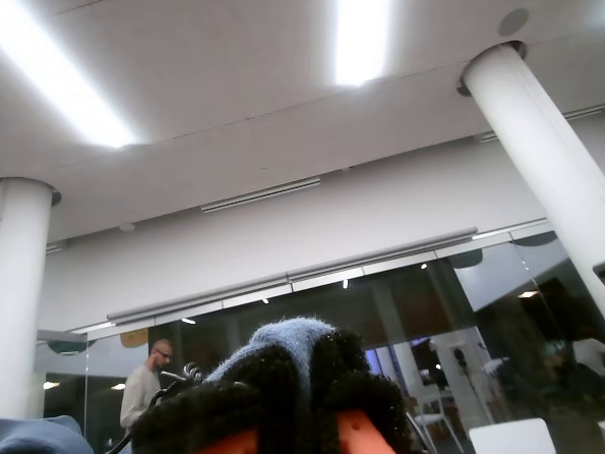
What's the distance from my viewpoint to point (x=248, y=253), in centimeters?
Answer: 266.3
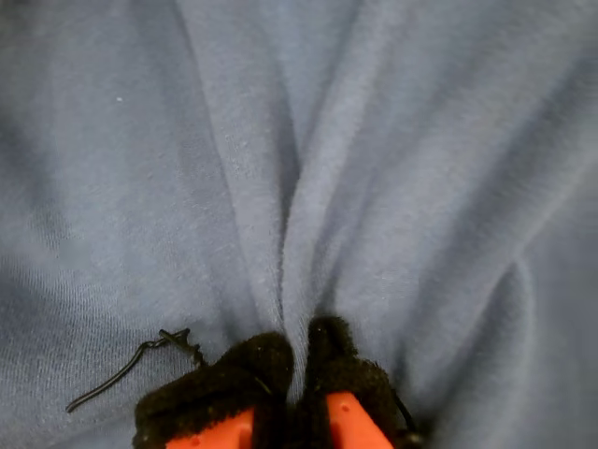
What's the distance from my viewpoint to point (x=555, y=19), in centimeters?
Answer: 9.1
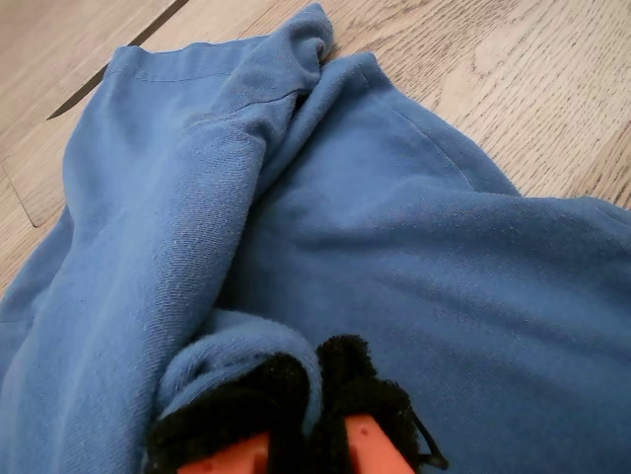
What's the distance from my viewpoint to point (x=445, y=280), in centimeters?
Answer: 12.3
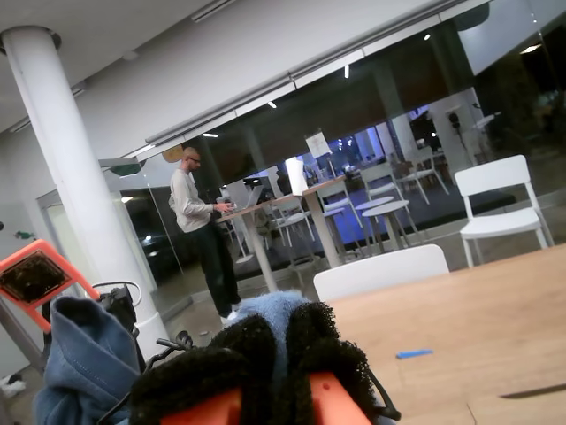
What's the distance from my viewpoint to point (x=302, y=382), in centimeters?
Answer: 7.8
